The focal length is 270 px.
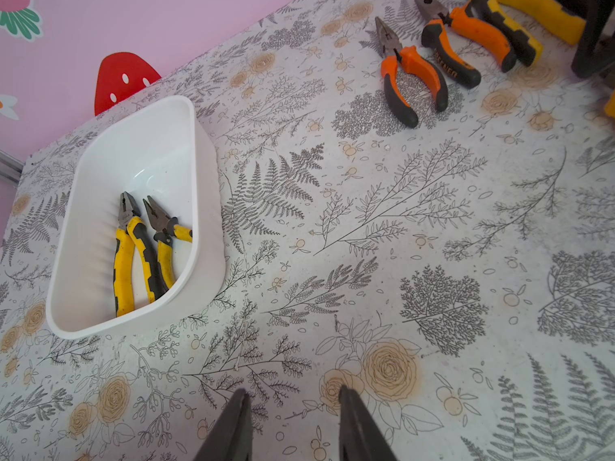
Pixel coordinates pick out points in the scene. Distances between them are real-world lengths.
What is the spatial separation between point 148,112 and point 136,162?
7.0cm

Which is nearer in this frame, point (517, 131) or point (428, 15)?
point (517, 131)

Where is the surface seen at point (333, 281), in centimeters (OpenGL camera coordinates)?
(2.2, -4.1, -23.1)

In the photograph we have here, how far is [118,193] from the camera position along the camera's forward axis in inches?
13.86

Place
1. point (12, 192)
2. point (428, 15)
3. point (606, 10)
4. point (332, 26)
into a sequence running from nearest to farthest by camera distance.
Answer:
point (606, 10)
point (428, 15)
point (332, 26)
point (12, 192)

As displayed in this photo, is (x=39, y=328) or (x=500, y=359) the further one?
(x=39, y=328)

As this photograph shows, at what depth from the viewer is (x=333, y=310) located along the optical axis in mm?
221

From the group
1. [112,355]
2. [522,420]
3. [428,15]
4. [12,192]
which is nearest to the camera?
[522,420]

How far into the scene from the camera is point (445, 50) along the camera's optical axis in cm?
28.2

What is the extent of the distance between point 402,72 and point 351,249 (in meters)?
0.201

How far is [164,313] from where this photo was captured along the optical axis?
0.217 m

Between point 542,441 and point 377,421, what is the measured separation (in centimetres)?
9.2

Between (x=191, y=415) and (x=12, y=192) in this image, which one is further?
(x=12, y=192)

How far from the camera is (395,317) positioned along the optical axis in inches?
8.04

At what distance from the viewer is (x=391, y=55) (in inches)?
12.14

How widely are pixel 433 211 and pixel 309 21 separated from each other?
1.078 feet

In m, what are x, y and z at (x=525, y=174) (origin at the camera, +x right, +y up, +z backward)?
(0.170, 0.041, -0.218)

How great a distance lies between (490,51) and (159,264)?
1.261ft

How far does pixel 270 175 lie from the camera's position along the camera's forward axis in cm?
30.4

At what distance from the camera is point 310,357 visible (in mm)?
211

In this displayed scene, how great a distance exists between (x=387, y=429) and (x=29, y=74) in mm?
676

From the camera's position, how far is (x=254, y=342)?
23.1 centimetres

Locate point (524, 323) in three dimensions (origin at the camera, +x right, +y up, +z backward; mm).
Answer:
(142, -57, -178)
